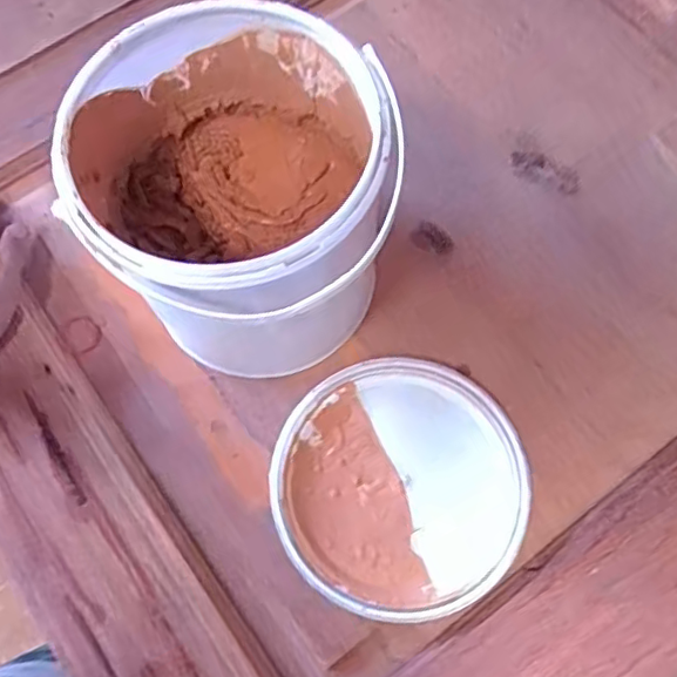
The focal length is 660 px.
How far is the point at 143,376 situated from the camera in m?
0.521

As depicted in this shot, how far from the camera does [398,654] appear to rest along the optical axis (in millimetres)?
444

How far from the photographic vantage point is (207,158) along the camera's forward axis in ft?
1.510

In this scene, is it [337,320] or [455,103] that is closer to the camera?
[337,320]

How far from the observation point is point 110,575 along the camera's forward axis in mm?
453

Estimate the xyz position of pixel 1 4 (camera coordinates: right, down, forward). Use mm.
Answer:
(-322, -320, 633)

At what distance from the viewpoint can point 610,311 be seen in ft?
1.716

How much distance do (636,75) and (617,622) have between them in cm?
45.7

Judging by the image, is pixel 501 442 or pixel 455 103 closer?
pixel 501 442

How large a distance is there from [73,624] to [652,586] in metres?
0.390

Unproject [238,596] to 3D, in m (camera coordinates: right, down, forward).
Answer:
(-0.068, 0.177, 0.452)

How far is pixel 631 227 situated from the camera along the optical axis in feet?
1.786

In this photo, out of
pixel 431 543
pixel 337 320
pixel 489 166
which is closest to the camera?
pixel 431 543

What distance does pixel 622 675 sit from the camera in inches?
16.76

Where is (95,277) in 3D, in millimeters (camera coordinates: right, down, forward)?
(-195, -49, 531)

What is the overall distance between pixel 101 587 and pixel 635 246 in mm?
480

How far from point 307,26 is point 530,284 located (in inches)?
10.49

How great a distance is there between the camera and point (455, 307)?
527 mm

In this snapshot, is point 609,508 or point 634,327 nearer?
point 609,508

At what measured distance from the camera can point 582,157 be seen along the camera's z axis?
56.2 cm

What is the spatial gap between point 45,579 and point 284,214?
0.982 feet

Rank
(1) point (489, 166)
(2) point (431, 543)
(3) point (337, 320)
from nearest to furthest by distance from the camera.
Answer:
(2) point (431, 543) → (3) point (337, 320) → (1) point (489, 166)

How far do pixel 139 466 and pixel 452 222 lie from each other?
311mm
